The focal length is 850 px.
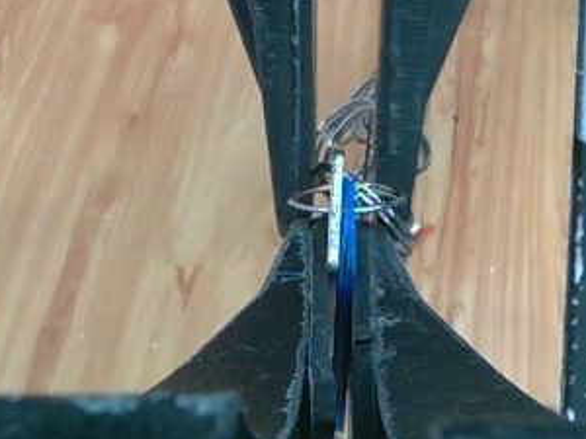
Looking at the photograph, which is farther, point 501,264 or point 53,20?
point 53,20

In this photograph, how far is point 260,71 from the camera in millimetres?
141

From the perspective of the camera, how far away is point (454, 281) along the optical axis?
45.4 cm

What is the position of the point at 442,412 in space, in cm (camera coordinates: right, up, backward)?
(1.3, -1.7, -7.5)

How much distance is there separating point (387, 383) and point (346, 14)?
1.549 ft

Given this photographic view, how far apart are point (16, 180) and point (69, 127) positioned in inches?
1.71

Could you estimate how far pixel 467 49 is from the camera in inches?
20.12

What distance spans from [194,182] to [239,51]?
9.3 centimetres

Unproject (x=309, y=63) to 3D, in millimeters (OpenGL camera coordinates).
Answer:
(3, 27, -141)

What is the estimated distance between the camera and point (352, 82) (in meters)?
0.509

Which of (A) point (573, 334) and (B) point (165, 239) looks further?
(B) point (165, 239)

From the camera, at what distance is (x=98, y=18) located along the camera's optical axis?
54.7 cm

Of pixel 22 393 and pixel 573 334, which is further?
pixel 22 393

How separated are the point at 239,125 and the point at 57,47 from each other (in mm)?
135

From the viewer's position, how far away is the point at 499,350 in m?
0.436

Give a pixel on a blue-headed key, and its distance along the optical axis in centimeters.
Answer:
(342, 254), 12.6 centimeters

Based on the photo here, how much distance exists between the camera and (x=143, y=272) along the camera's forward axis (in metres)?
0.474

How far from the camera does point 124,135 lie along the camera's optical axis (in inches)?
20.10
